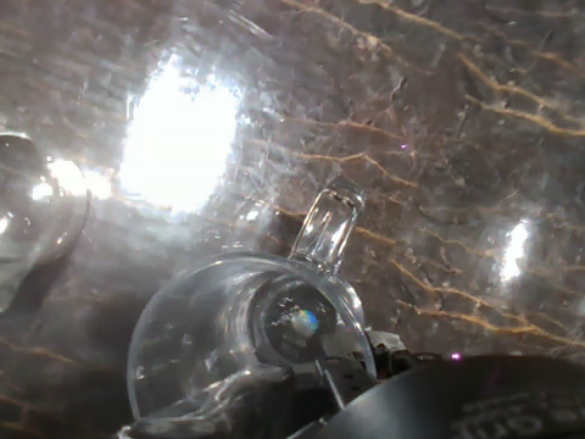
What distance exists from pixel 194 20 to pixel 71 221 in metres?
0.144

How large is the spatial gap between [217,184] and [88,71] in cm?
10.2

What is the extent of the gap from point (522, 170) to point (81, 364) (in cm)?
31.9

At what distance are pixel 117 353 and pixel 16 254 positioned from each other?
0.083 m

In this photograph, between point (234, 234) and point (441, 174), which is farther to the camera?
point (441, 174)

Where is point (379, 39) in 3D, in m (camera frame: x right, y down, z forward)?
(0.057, -0.119, 0.369)

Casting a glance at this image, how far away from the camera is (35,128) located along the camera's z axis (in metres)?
0.318

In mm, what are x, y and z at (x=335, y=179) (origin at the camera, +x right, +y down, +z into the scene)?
(28, -26, 363)

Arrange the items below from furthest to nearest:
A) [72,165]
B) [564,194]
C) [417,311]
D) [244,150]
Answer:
[564,194], [417,311], [244,150], [72,165]

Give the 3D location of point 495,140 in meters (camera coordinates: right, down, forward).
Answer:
(0.140, -0.054, 0.390)

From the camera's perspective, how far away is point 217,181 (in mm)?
344

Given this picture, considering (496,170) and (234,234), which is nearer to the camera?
(234,234)

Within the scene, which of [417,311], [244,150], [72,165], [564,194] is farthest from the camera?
[564,194]

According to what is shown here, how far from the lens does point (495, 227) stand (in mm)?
391

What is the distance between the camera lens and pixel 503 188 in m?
0.392

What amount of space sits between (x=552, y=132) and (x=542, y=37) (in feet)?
0.219

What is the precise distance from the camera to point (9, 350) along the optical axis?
317mm

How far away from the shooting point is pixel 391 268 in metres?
0.373

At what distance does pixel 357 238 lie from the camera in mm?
367

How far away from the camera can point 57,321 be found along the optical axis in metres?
0.323

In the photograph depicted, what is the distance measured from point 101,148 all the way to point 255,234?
107 mm

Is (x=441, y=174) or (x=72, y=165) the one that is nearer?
(x=72, y=165)

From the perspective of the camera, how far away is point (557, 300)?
40.2cm
